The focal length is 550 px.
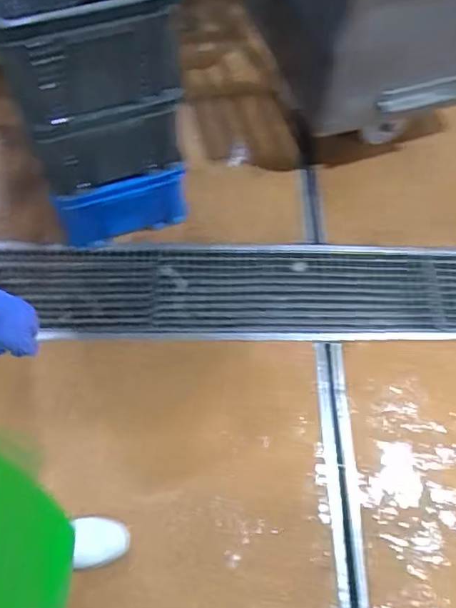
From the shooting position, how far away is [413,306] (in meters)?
1.44

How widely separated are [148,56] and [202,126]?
0.49 meters

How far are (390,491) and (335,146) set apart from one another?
1013mm

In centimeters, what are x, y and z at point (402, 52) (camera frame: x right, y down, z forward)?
(40.9, -59.1, 125.5)

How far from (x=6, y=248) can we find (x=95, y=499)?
653mm

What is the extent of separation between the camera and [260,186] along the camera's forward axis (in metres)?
1.54

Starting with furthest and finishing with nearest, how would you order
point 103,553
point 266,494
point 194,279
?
point 194,279
point 266,494
point 103,553

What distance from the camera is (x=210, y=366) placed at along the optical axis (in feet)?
4.20

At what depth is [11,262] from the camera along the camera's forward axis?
1393 millimetres

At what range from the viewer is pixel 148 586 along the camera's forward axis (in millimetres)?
1136

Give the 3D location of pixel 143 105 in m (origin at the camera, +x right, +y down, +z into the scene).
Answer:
(-0.167, -0.396, 1.082)

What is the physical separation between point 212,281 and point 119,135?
455 millimetres

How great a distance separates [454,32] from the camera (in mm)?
1204

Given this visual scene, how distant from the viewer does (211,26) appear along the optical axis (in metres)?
1.79

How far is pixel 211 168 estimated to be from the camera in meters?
1.51

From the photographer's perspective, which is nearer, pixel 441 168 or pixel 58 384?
pixel 58 384

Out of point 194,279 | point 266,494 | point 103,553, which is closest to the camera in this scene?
point 103,553

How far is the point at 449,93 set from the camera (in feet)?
4.55

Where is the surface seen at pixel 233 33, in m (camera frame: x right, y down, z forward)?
(0.018, -0.856, 1.704)

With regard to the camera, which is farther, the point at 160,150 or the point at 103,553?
the point at 160,150

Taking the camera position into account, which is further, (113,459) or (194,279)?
(194,279)

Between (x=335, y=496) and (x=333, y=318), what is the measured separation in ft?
1.45

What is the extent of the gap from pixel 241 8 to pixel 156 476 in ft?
4.52
